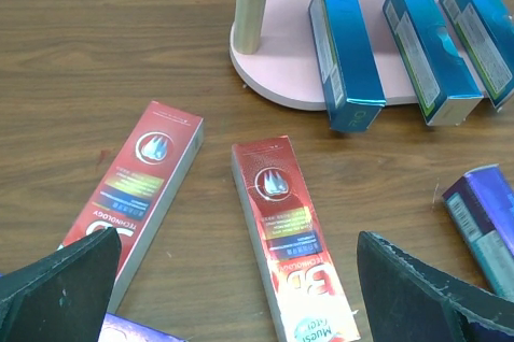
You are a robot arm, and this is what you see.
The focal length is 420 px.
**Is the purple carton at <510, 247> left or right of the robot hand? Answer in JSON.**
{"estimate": "right"}

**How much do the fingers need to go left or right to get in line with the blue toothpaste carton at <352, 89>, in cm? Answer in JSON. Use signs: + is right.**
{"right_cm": 9.9}

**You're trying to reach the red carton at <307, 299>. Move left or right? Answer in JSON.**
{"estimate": "right"}

